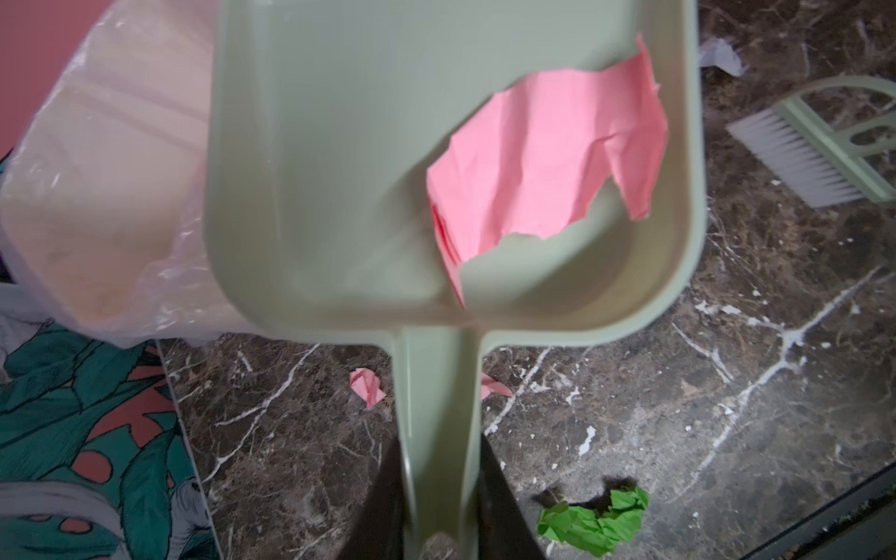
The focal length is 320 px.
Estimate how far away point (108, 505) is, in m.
0.402
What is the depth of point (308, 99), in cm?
10.4
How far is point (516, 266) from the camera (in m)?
0.094
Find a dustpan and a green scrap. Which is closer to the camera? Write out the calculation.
Dustpan: pixel (350, 84), depth ≈ 10.3 cm
Green scrap: pixel (567, 523), depth ≈ 30.5 cm
Compare the depths: 10.3 < 30.5
Closer to the camera: dustpan
